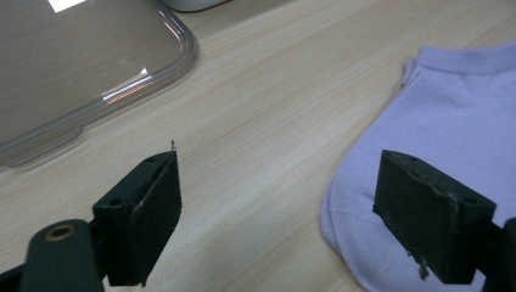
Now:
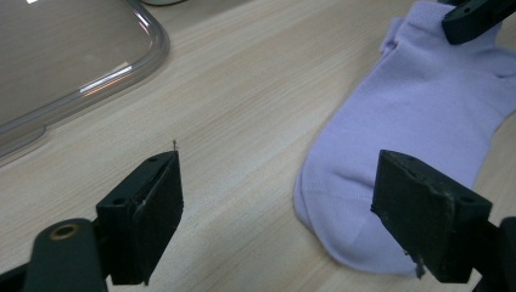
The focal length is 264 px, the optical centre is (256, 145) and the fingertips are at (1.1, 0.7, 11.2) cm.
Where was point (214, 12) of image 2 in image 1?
[242, 18]
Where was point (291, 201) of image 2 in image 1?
[320, 206]
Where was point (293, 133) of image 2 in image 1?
[322, 137]
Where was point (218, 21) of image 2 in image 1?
[245, 26]
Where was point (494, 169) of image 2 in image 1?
out of view
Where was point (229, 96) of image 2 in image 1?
[257, 100]
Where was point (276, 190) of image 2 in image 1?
[305, 194]
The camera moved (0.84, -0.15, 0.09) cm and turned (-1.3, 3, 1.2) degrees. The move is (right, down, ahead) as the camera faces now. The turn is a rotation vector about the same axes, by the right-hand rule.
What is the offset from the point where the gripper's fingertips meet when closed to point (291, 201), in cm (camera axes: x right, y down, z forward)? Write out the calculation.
Match in image 1: (320, 206)
Lens distortion: small
With the camera's turn undone = (320, 206) rotated by (1.3, -3, -1.2) degrees = (306, 198)
Disparity in x = 306 - 291 = 15 px
Pixels from centre = 306 - 256 = 50 px
Depth = (focal length * move right - pixels from centre * move ahead) / disparity = (264 * 0.84 - 50 * 0.09) / 15 = (221.76 - 4.5) / 15 = 217.26 / 15 = 14.5 cm
Right of the camera = (x - centre x) * depth / focal length = (291 - 256) * 14.5 / 264 = 1.9 cm
Down from the camera = (y - centre y) * depth / focal length = (201 - 145) * 14.5 / 264 = 3.1 cm
From the fingertips = (right, down, depth) - fingertips = (1.9, 3.1, 14.5) - (1.1, 0.7, 11.2) = (0.8, 2.4, 3.3) cm
Would closing now pinch that exact spot? no
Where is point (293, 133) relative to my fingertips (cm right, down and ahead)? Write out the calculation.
Match in image 1: (322, 137)
Lens distortion: small
With the camera's turn undone = (322, 137) rotated by (1.3, -3, -1.2) degrees = (307, 130)
Disparity in x = 307 - 293 = 14 px
Pixels from centre = 307 - 256 = 51 px
Depth = (focal length * move right - pixels from centre * move ahead) / disparity = (264 * 0.84 - 51 * 0.09) / 14 = (221.76 - 4.59) / 14 = 217.17 / 14 = 15.5 cm
Right of the camera = (x - centre x) * depth / focal length = (293 - 256) * 15.5 / 264 = 2.2 cm
Down from the camera = (y - centre y) * depth / focal length = (133 - 145) * 15.5 / 264 = -0.7 cm
From the fingertips = (right, down, depth) - fingertips = (2.2, -0.7, 15.5) - (1.1, 0.7, 11.2) = (1.1, -1.4, 4.3) cm
Would closing now pinch that exact spot? no
